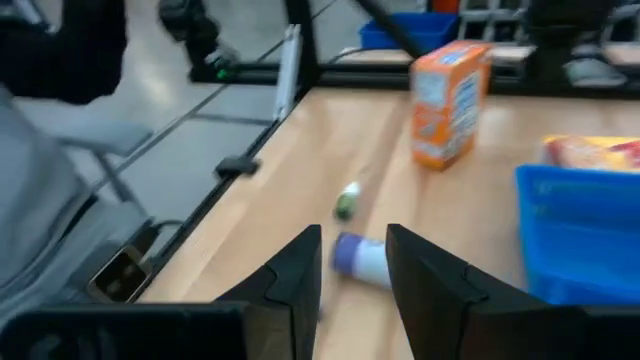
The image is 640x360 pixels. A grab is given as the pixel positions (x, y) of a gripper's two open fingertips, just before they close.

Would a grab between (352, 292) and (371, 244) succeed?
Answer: Yes

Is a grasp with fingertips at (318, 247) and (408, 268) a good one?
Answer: Yes

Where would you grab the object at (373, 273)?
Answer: [[327, 240], [406, 300]]

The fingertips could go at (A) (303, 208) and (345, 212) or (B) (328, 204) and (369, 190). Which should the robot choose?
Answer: B

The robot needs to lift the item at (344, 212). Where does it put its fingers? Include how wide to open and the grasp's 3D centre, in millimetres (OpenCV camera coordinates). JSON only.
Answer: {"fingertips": [[333, 200], [367, 207]], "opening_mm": 38, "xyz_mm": [30, 24, 344]}

